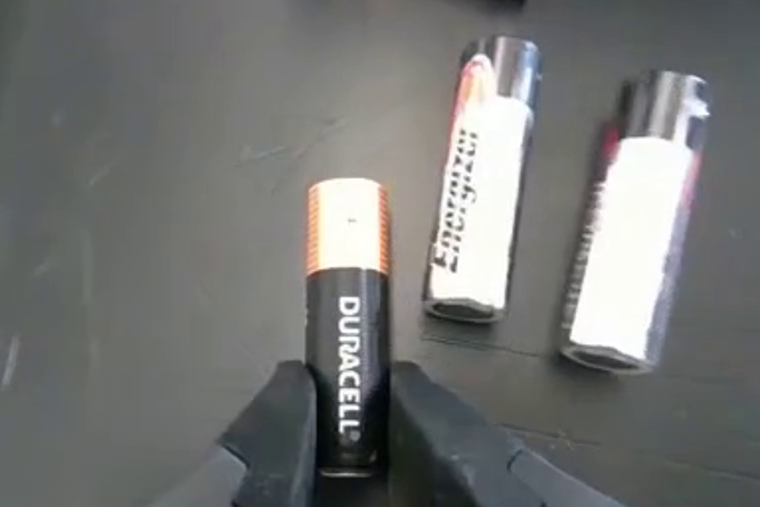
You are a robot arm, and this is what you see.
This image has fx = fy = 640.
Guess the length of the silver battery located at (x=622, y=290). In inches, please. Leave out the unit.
2
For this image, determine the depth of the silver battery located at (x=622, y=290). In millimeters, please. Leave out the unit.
93
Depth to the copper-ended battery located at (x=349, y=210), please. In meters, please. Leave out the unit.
0.10
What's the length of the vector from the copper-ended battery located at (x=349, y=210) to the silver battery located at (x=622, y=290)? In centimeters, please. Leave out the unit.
4
